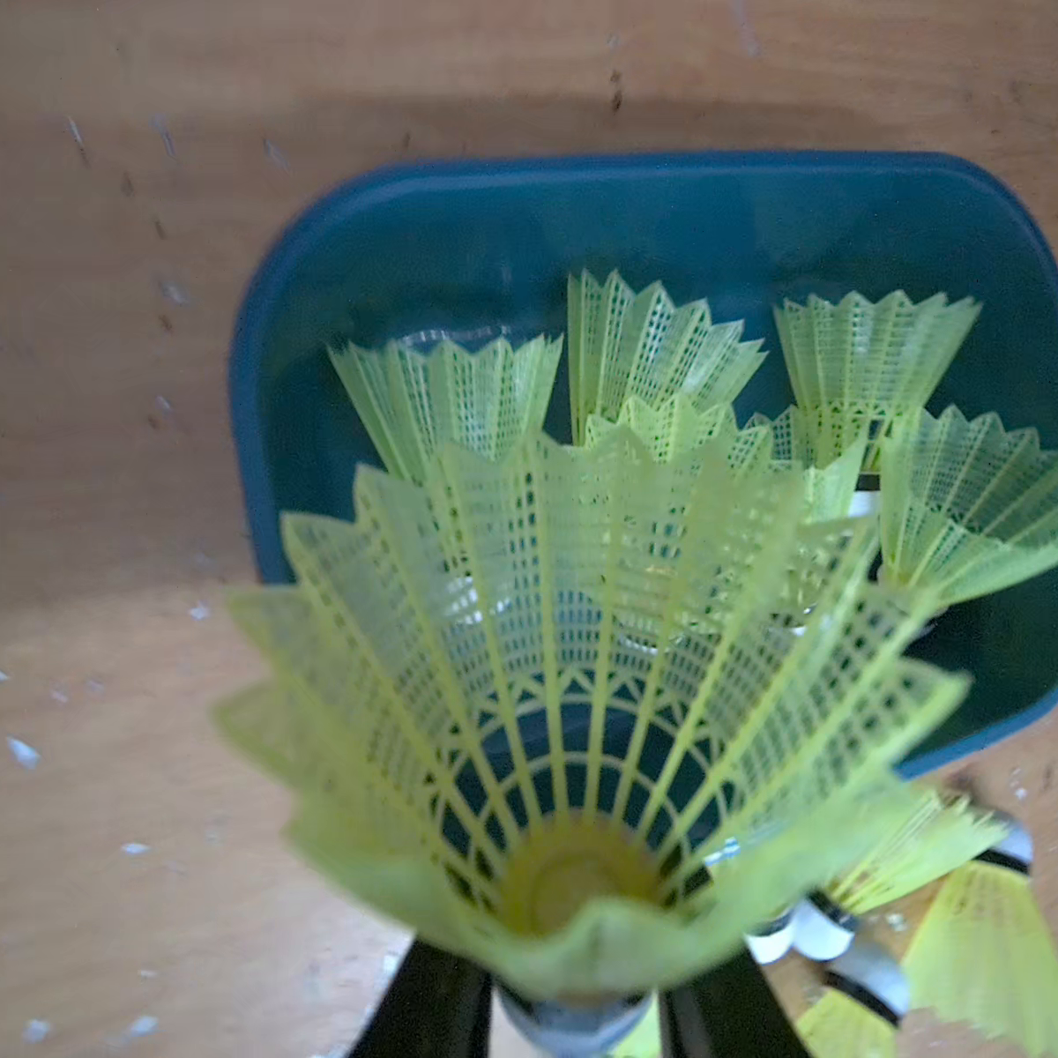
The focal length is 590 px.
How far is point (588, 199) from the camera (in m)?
0.148
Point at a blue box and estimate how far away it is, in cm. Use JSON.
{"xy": [451, 248], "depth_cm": 15.3}
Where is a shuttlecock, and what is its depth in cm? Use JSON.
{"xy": [993, 512], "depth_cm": 18.4}
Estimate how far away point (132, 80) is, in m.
0.170
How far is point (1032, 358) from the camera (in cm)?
18.5
